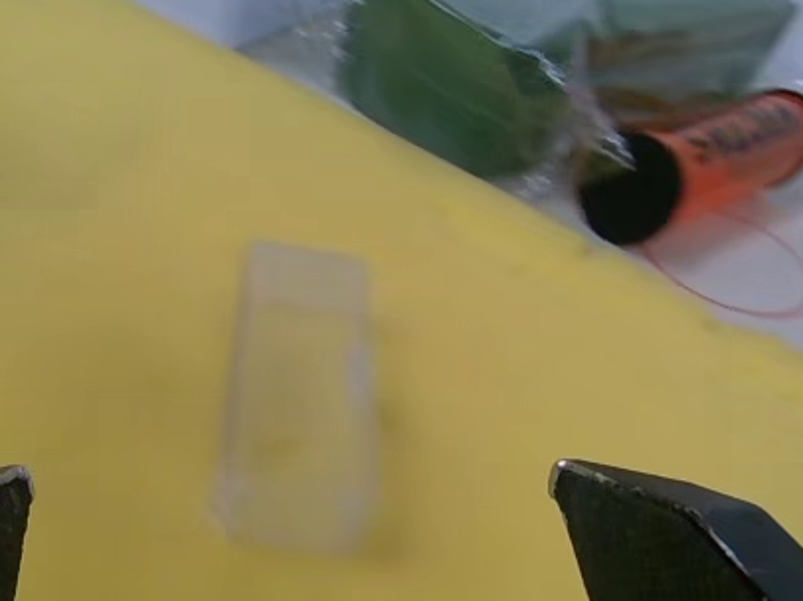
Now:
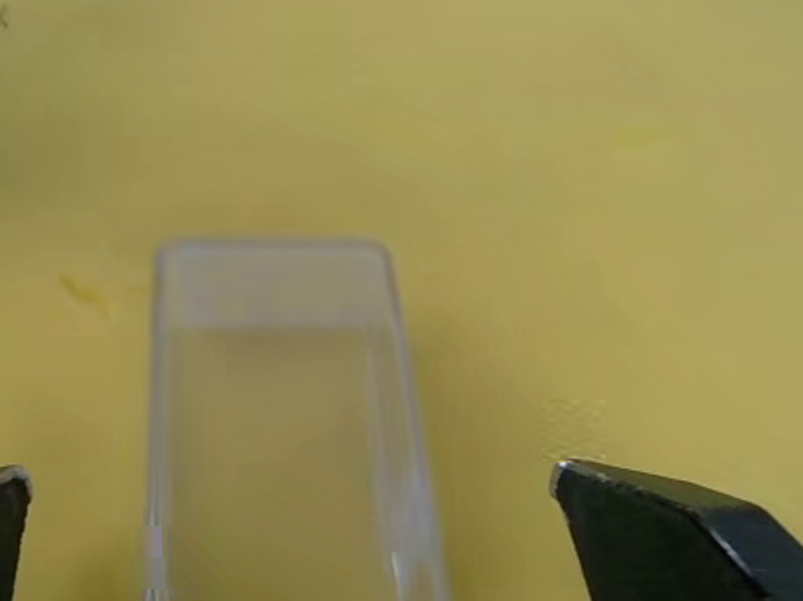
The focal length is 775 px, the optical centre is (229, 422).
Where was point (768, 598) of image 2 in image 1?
on the gripper
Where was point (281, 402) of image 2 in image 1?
out of view
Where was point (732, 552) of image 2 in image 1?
on the gripper
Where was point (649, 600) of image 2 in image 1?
on the gripper
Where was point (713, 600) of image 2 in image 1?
on the gripper
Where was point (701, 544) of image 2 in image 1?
on the gripper
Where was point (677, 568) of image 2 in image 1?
on the gripper
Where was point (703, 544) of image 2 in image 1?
on the gripper
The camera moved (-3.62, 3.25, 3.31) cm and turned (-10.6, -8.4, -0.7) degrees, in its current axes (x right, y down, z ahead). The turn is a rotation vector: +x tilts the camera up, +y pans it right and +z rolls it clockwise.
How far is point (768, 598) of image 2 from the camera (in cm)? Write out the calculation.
Match in image 1: it moves with the camera, so can't triangulate
Depth by eye ≈ 6.3 cm
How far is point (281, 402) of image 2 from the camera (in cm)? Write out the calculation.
Match in image 1: out of view, so can't triangulate
Depth by eye ≈ 12.6 cm
